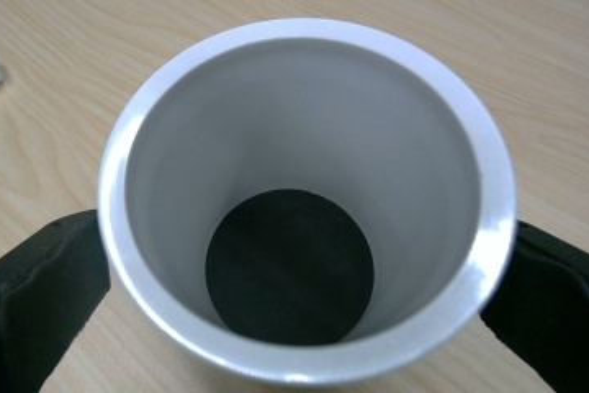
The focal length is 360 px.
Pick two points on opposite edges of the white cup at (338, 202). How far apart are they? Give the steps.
Actual size: about 8.2 cm
Edges: (98, 202), (514, 202)
Size in the image = 514 - 98 = 416 px
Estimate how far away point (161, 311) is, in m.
0.066
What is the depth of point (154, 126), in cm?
9.0
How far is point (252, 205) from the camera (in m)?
0.140
